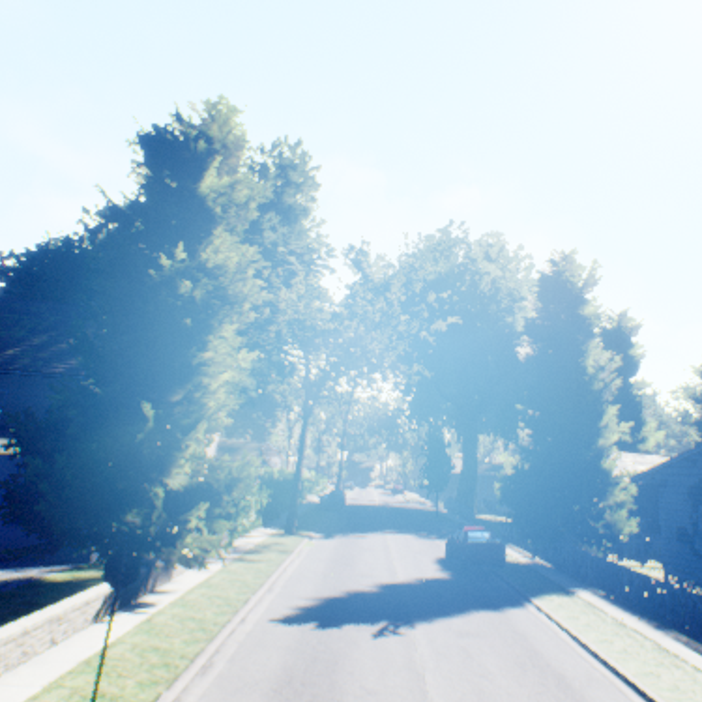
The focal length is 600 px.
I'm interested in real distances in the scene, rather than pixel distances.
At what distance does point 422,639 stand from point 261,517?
22844mm

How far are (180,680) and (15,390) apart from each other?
2217cm

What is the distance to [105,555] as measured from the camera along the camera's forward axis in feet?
57.1

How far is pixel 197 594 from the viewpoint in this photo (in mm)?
19097

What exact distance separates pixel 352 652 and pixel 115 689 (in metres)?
5.04

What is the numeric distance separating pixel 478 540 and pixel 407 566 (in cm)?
334

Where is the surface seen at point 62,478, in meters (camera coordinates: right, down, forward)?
(-7.09, 3.08, 17.01)

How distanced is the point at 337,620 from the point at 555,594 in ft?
30.3

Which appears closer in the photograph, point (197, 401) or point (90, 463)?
point (90, 463)

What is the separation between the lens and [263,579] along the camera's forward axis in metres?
21.9

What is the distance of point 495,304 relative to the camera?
61118mm

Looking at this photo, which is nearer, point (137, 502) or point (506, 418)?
point (137, 502)

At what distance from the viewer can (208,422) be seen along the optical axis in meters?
18.9

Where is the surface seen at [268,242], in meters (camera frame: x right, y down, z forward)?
(-5.37, -7.62, 41.84)

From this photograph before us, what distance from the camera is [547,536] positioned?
27.6 m

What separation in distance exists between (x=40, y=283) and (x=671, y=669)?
45.9 metres

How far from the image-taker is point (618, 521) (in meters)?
27.0

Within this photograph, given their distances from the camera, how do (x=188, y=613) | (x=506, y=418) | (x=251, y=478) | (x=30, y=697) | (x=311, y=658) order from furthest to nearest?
(x=506, y=418)
(x=251, y=478)
(x=188, y=613)
(x=311, y=658)
(x=30, y=697)

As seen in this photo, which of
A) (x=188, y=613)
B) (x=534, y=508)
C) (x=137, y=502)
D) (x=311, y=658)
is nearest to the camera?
(x=311, y=658)

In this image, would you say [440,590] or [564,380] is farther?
[564,380]

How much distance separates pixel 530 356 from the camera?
1230 inches

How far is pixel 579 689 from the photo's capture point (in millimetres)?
12411

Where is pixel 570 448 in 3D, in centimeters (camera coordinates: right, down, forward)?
(1056, 459, 2800)
